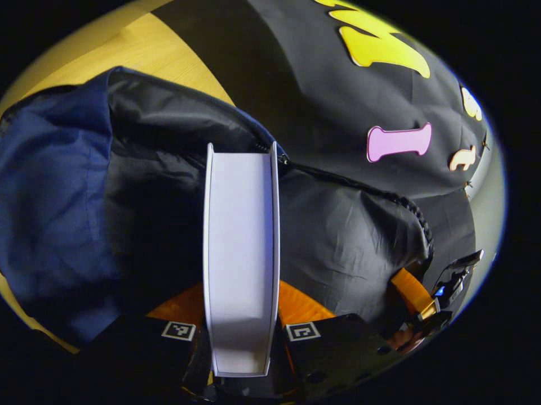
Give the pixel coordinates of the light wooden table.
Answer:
(153,50)

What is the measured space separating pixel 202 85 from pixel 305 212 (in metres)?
0.326

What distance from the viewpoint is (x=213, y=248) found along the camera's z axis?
88mm

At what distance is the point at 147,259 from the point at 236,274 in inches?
3.35

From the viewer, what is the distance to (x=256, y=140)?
0.169m

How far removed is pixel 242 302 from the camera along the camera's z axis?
8.4cm

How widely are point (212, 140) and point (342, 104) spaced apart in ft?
1.293

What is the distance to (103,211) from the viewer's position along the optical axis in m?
0.087

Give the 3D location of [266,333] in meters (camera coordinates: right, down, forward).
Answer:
(0.002, 0.090, 0.081)

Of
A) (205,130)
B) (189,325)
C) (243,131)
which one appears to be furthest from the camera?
(243,131)

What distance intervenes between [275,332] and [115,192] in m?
0.156

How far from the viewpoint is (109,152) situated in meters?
0.083

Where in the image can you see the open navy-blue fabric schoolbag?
(50, 207)

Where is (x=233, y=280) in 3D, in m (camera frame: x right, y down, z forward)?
(-0.019, 0.048, 0.086)

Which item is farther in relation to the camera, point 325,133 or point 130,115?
point 325,133

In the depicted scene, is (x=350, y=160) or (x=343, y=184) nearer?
(x=343, y=184)

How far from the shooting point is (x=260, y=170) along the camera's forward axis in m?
0.103

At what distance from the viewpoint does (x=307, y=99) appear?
14.42 inches

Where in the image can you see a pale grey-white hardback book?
[240,248]

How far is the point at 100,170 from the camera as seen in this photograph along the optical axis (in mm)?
78
